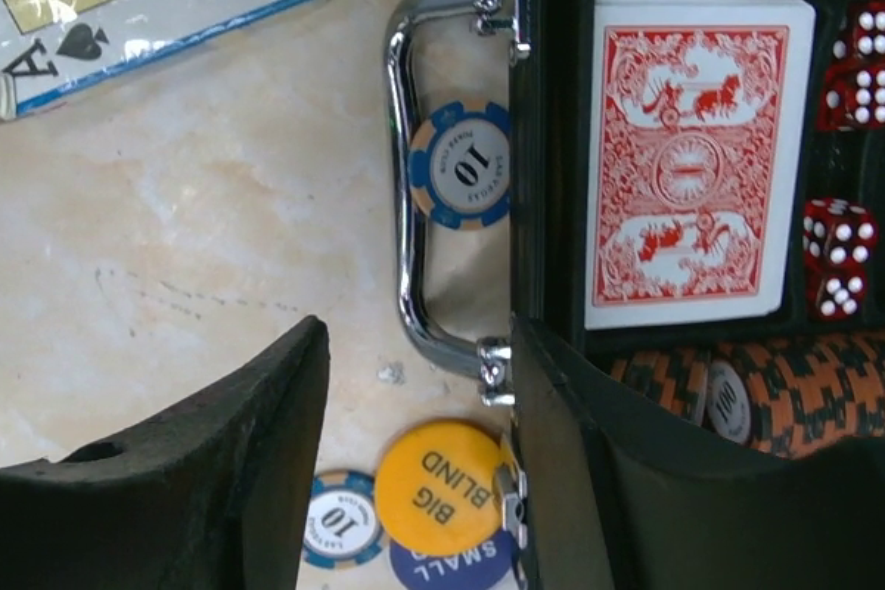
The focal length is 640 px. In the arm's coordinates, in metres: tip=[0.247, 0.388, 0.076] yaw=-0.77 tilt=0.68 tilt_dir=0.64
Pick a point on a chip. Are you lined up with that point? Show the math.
Chip: pixel (459, 151)
Going straight down, the gripper lands at: (404, 273)
Gap right in the image: about 0.016 m
Gap up in the image: about 0.038 m
Image right, in the arm's axes = (cos(yaw), sin(yaw)) = (cos(-0.77), sin(-0.77)) = (0.718, -0.696)
Image up, in the arm's axes = (-sin(yaw), cos(yaw)) = (0.696, 0.718)
Move = gap right * image right + gap up * image up = 0.016 * (0.718, -0.696) + 0.038 * (0.696, 0.718) = (0.038, 0.016) m
Goal = tip + move = (0.247, 0.388) + (0.038, 0.016) = (0.285, 0.404) m
Length of the move = sqrt(0.038^2 + 0.016^2) = 0.041 m
Lined up (within 0.02 m)? 0.041 >= 0.02, so no
